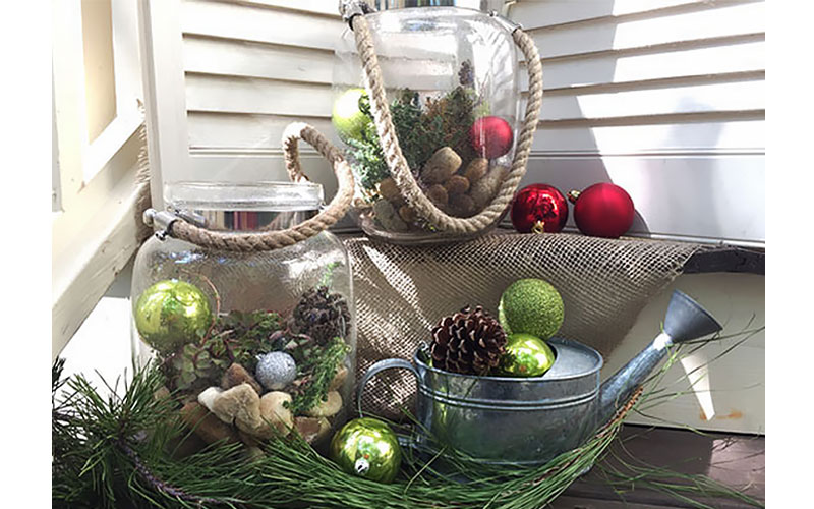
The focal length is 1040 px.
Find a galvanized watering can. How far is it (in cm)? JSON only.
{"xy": [537, 400], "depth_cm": 88.3}
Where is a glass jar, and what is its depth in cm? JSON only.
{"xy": [249, 317], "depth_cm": 90.2}
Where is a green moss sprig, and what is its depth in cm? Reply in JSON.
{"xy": [317, 376], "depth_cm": 91.8}
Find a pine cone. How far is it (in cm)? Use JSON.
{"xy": [467, 342], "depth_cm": 88.9}
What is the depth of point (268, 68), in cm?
114.1
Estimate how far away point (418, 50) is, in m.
1.03
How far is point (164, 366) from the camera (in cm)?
89.4
